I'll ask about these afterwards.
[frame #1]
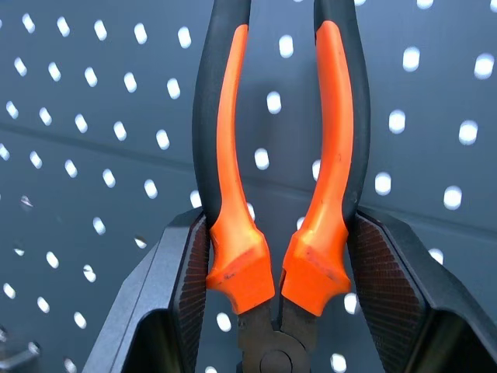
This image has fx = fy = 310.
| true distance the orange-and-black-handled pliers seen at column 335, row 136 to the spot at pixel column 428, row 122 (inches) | 2.2 |
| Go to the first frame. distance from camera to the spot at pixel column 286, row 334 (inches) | 3.3 |
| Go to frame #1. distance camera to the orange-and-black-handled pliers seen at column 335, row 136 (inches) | 3.3 |
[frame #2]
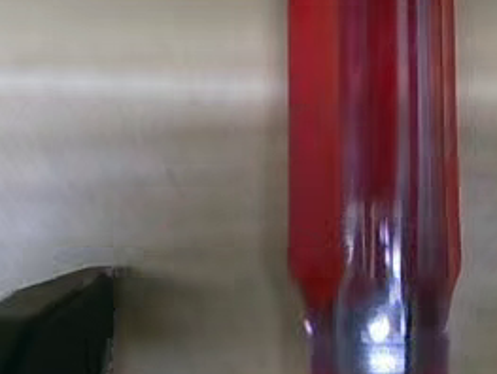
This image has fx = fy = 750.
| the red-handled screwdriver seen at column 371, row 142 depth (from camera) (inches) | 3.7 |
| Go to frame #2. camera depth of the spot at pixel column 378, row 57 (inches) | 3.7 |
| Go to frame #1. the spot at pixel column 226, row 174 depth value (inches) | 3.2 |
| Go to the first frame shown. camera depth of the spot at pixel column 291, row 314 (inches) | 3.3 |
